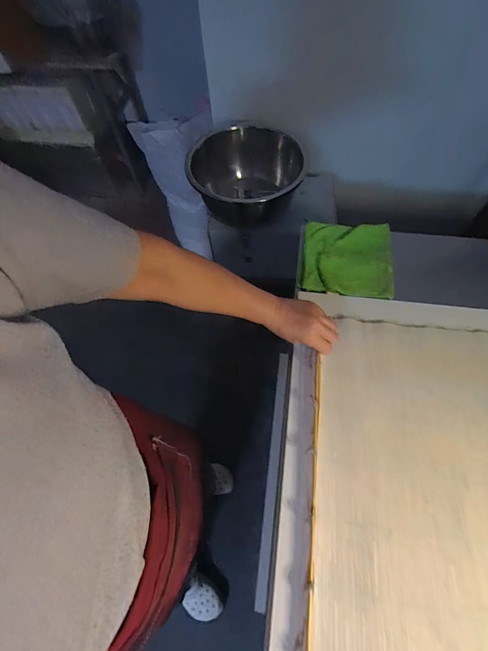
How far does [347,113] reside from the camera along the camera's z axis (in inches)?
42.57

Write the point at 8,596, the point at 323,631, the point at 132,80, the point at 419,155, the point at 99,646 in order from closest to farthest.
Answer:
1. the point at 8,596
2. the point at 99,646
3. the point at 323,631
4. the point at 419,155
5. the point at 132,80

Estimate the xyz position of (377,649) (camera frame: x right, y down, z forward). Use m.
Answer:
(0.169, 0.412, 0.390)

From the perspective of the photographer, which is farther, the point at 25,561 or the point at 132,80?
the point at 132,80

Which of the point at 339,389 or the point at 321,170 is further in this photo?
the point at 321,170

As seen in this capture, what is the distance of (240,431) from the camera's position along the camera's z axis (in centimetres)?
129.3

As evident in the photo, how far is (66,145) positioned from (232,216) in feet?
4.591

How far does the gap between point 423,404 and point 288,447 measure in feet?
0.809

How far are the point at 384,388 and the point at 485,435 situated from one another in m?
0.170

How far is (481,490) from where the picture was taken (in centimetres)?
46.9

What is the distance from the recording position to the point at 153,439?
393mm

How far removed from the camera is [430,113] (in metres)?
1.091

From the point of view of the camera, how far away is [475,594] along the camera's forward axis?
1.345 feet

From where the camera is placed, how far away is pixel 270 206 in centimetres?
95.2

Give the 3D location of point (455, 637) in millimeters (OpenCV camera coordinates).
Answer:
(270, 397, 391)

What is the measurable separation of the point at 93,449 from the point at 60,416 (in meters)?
0.032

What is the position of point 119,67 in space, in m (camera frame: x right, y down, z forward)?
(-0.713, -1.477, 1.758)

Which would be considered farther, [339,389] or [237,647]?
[237,647]

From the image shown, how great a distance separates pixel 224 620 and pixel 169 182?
69.16 inches

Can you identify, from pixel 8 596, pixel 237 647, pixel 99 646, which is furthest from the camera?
pixel 237 647

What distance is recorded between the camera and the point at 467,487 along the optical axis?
0.473m

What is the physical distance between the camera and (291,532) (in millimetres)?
463

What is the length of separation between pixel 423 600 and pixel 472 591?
68 mm
